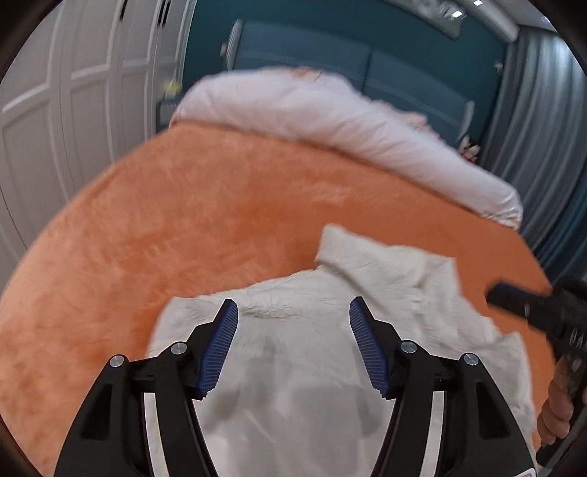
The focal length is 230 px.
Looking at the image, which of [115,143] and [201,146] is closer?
[201,146]

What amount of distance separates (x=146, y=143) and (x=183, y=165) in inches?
8.58

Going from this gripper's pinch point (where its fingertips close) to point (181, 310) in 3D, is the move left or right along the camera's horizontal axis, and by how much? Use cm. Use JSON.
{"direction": "left", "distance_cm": 10.9}

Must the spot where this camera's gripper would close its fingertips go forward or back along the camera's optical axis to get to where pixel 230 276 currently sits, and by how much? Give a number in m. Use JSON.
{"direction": "forward", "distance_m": 0.141}

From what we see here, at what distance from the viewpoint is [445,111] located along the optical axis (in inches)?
48.05

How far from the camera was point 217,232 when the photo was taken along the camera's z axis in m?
0.320

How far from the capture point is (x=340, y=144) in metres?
0.682

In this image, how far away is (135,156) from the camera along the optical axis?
1.436ft

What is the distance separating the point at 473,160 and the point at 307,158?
189.1 centimetres

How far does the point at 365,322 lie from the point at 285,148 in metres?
0.647

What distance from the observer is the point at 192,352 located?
72 millimetres

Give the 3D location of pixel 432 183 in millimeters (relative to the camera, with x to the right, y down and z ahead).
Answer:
(483, -222, 672)

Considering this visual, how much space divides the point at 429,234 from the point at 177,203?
52.7 centimetres

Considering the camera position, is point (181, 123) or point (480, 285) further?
point (181, 123)

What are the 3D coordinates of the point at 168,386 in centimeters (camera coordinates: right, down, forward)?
(-4.0, 4.3, 5.3)

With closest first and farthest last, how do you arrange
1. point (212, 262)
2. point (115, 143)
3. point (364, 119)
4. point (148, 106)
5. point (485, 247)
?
point (212, 262) < point (485, 247) < point (364, 119) < point (115, 143) < point (148, 106)

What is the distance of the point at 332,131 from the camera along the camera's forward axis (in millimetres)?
655

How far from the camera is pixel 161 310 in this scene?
0.212 meters

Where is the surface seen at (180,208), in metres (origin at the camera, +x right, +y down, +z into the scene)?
(-0.189, -0.062, 0.338)

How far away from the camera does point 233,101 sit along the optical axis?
0.618 m

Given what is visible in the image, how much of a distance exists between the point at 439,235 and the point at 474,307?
21.3cm

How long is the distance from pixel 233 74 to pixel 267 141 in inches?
12.87

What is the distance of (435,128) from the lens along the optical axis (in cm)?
129.0

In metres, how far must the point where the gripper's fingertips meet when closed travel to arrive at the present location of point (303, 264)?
0.184

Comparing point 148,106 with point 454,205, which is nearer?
point 454,205

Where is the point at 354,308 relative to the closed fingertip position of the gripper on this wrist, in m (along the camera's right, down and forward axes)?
(0.031, -0.003, -0.021)

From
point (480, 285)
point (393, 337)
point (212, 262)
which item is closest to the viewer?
point (393, 337)
